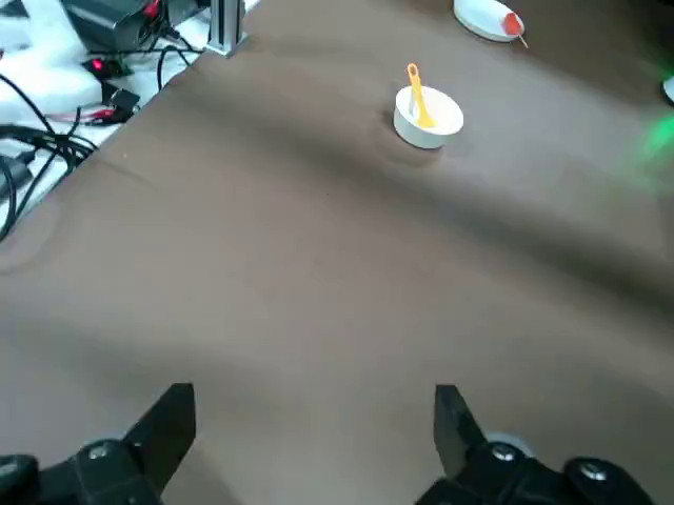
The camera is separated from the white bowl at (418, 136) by 66.3 centimeters.
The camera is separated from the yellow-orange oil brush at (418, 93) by 69.0 centimeters.
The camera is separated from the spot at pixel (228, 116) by 62.3 centimeters.
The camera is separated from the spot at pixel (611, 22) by 119.7 centimeters.
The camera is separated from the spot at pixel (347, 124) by 67.5 centimeters.
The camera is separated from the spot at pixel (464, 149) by 71.3 centimeters.
